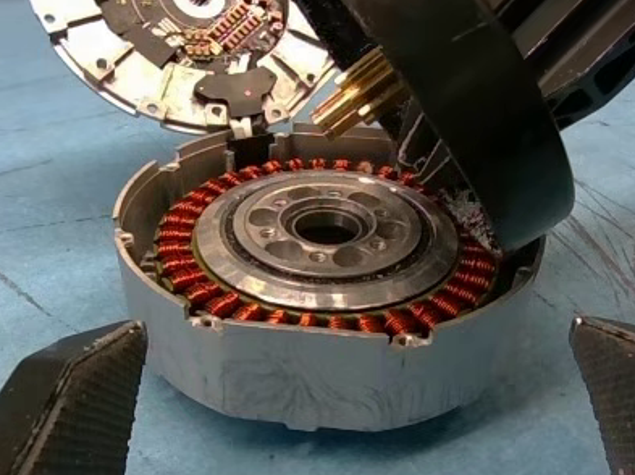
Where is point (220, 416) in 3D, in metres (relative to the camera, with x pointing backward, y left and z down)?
(-0.134, 0.021, 0.039)

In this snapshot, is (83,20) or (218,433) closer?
(218,433)

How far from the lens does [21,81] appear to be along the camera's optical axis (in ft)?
0.973

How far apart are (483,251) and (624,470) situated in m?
0.064

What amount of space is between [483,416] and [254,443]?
0.051m

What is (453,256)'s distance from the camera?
0.140m

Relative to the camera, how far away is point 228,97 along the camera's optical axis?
177 millimetres

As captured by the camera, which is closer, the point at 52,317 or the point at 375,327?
the point at 375,327

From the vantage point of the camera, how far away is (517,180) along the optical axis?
101 millimetres

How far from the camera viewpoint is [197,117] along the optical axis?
0.575ft

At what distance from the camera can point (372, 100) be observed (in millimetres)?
135

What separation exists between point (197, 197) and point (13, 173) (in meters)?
0.098

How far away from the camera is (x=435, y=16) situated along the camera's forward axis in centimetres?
9.0

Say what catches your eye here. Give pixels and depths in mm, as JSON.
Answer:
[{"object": "motor housing", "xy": [304, 374], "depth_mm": 114}]

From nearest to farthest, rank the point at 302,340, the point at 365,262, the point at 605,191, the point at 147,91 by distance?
the point at 302,340
the point at 365,262
the point at 147,91
the point at 605,191

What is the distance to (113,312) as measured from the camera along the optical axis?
0.162 m

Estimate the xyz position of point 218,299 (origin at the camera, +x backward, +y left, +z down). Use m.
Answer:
(-0.127, 0.020, 0.013)

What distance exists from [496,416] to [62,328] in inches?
4.16
